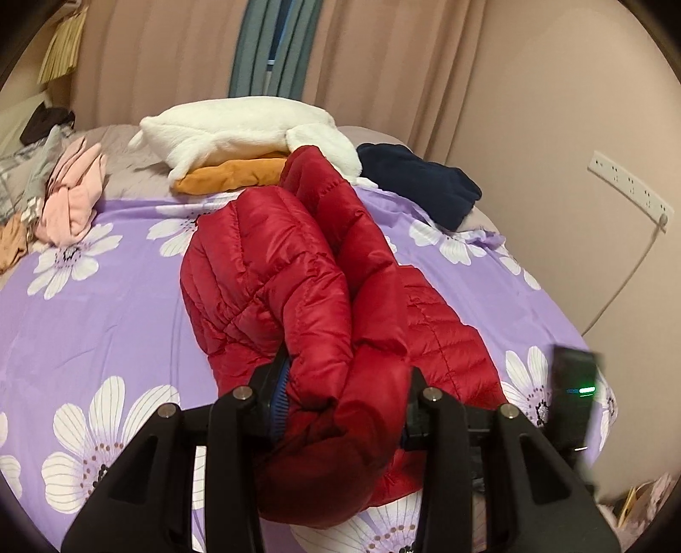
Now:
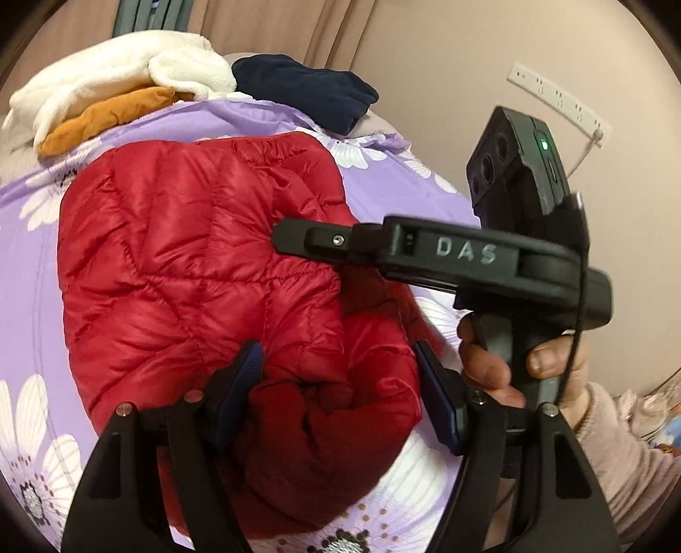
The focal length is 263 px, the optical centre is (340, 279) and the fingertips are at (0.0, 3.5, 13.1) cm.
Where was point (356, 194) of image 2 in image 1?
[461, 290]
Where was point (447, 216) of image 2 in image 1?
[531, 314]
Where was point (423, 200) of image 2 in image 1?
[514, 298]
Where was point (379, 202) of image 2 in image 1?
[479, 299]
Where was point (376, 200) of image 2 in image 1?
[477, 297]
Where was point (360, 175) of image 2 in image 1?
[464, 271]
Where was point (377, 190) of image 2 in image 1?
[478, 287]
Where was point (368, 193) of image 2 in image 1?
[471, 290]
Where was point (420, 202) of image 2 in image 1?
[511, 300]
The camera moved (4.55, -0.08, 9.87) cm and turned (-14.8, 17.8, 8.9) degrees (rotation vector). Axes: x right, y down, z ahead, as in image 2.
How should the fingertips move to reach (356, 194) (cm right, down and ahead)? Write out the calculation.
In image 1: (461, 290)
Lens distortion: too large to triangulate
Depth ~ 29.6 cm
Right of the camera ~ 1.9 cm
Down from the camera ~ -10.0 cm
Offset = (right, down, depth) - fingertips = (1.9, -10.0, 29.6) - (0.0, 3.5, 13.1) = (1.9, -13.5, 16.5) cm
Would the fingertips close on that exact spot? no
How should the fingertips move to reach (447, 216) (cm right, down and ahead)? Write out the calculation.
In image 1: (531, 314)
Lens distortion: too large to triangulate
Depth ~ 31.3 cm
Right of the camera ~ 13.9 cm
Down from the camera ~ -8.1 cm
Offset = (right, down, depth) - fingertips = (13.9, -8.1, 31.3) - (0.0, 3.5, 13.1) = (13.9, -11.6, 18.2) cm
Would the fingertips close on that exact spot? no
